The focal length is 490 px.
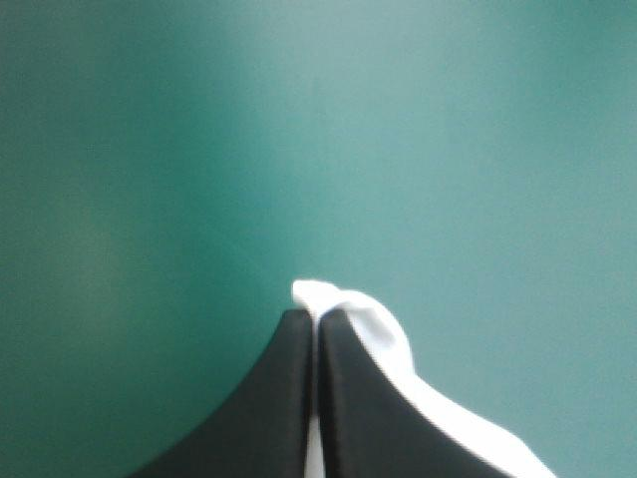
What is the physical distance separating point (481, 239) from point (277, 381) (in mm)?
134

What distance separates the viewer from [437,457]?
0.064m

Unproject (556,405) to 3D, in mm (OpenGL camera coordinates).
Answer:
(80, -56, -172)

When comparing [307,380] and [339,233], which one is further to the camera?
[339,233]

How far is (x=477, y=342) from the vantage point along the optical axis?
18.2 cm

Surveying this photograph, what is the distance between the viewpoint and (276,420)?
0.073 metres

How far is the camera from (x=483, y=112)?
21.6cm

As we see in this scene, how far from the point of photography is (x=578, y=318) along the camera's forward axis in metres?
0.182

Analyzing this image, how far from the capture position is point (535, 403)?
0.567 ft

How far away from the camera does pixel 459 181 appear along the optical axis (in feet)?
0.675

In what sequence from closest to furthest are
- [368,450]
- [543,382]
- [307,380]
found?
[368,450] → [307,380] → [543,382]

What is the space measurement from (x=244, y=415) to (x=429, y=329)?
0.122m

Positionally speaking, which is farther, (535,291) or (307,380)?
(535,291)

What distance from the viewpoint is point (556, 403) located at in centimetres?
17.2

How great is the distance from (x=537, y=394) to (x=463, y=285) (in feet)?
0.143

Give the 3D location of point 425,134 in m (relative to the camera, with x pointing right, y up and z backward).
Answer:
(0.047, 0.046, -0.215)

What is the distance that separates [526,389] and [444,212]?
7.1 cm
